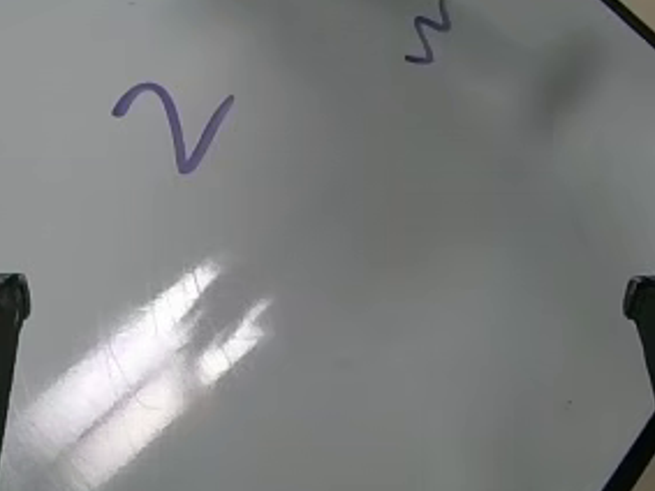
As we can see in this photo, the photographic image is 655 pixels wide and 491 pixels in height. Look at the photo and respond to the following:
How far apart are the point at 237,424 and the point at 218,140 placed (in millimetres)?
68

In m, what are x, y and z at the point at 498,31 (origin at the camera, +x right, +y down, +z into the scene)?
(0.048, -0.061, 0.261)

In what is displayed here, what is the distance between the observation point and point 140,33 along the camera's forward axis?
21.7cm

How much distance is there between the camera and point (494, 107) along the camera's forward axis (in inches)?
9.77

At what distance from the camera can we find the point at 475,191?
233 mm

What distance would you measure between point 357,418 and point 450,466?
2.1 centimetres

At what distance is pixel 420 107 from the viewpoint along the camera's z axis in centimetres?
23.9

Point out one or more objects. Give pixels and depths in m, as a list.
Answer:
- squiggle (431, 24): 0.254 m

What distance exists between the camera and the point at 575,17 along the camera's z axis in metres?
0.274

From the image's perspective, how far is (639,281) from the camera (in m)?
0.108

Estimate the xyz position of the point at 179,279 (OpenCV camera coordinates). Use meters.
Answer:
(-0.032, 0.007, 0.193)

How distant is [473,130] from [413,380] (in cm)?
7.6

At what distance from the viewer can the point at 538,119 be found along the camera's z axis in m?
0.252

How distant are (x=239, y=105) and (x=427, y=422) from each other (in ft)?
0.284

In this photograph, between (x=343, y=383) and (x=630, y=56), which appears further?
(x=630, y=56)

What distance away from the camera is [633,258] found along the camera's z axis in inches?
9.39
